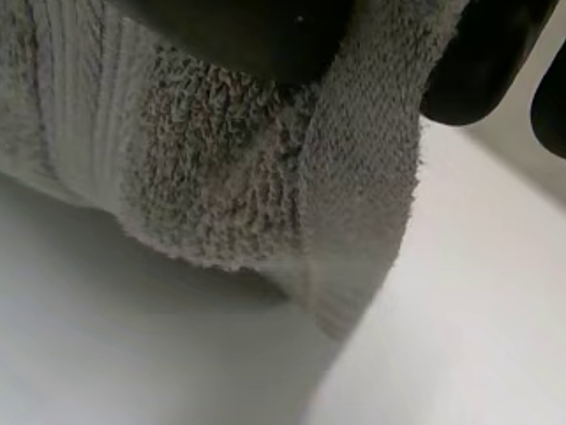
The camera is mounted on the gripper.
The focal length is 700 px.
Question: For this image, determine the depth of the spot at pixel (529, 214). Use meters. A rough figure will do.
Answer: Depth: 0.65 meters.

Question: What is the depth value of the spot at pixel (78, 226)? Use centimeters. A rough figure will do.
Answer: Its depth is about 38 centimeters.

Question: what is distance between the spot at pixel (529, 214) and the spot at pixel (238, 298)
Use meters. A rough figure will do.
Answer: About 0.37 meters, straight-line.

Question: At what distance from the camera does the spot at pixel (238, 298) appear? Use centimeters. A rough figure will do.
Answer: Depth: 40 centimeters.

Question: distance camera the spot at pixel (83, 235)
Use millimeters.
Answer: The camera is 383 millimeters from the spot at pixel (83, 235).

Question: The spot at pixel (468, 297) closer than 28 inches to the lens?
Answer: Yes

